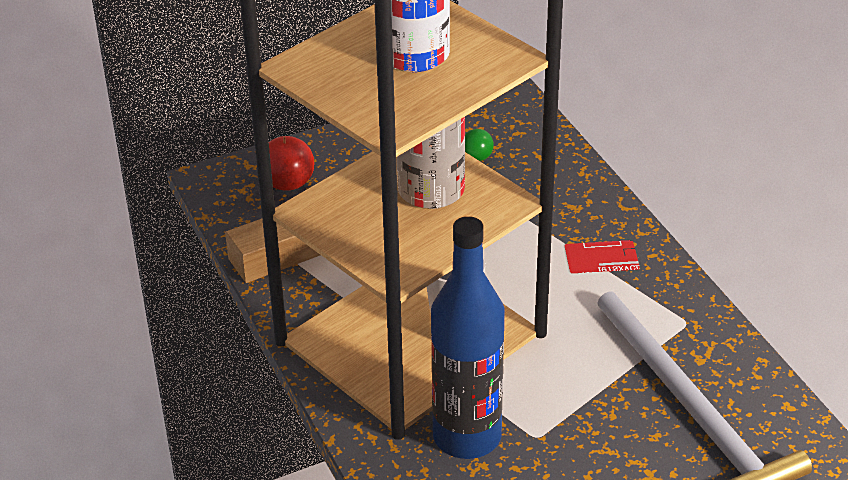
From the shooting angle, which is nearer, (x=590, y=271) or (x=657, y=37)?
(x=590, y=271)

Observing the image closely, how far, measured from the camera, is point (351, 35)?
172.0 cm

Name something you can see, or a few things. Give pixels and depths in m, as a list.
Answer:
- bottle [467,352]: 1.691 m
- card [601,256]: 2.042 m

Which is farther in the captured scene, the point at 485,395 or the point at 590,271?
the point at 590,271

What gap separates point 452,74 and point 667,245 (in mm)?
509

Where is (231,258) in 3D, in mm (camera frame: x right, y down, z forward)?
(-236, 23, 2034)

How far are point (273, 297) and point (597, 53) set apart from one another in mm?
2258

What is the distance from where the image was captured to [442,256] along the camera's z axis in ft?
5.733

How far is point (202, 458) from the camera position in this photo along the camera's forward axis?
288.6 cm

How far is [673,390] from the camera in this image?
1851 mm

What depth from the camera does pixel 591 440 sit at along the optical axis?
1.817 meters

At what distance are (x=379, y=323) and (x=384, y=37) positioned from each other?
1.814 feet

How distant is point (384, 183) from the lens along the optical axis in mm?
1583

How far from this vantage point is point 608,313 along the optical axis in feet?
6.377

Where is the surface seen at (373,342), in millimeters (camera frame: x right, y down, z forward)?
(-59, 119, 1925)

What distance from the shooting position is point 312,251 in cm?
203.9

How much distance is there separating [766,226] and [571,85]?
0.639m

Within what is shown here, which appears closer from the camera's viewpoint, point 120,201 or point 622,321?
point 622,321
